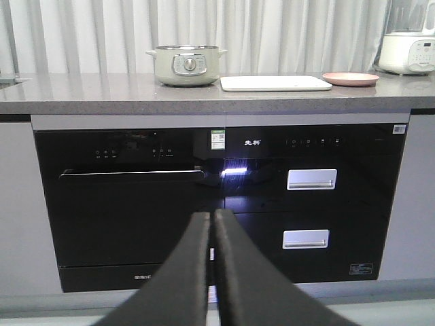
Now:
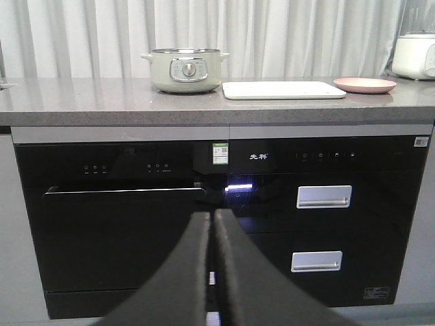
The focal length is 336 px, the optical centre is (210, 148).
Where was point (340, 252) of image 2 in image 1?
[328, 231]
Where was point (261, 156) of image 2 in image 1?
[254, 142]
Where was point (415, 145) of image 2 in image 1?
[394, 132]
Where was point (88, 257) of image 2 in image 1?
[98, 234]
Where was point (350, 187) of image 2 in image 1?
[335, 170]
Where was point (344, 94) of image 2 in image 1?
[330, 86]
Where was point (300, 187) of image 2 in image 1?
[289, 171]
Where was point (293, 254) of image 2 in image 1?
[285, 232]
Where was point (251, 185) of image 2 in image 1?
[245, 169]
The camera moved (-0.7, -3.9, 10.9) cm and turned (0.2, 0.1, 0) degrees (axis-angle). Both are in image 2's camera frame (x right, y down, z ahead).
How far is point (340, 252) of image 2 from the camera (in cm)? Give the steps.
Same point in image 1: (328, 231)
Lens distortion: small
Without the rotation = (328, 231) rotated by (-0.2, -0.1, 0) degrees = (327, 232)
Parallax in y = 232 - 252 = -20 px
Pixels from centre = 232 - 148 = 84 px
Depth = (focal length · move down - pixels from centre · move ahead) / parallax = (336 · (-3.9) - 84 · 10.9) / (-20) = (-1310.4 - 915.6) / (-20) = -2226 / (-20) = 111.3 cm
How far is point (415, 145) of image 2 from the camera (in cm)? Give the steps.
Same point in image 1: (394, 132)
Lens distortion: small
Without the rotation = (394, 132) rotated by (-0.2, -0.1, 0) degrees = (393, 133)
Parallax in x = 393 - 415 = -22 px
Pixels from centre = 393 - 210 = 183 px
Depth = (focal length · move right - pixels from centre · move ahead) / parallax = (336 · (-0.7) - 183 · 10.9) / (-22) = (-235.2 - 1994.7) / (-22) = -2229.9 / (-22) = 101.4 cm
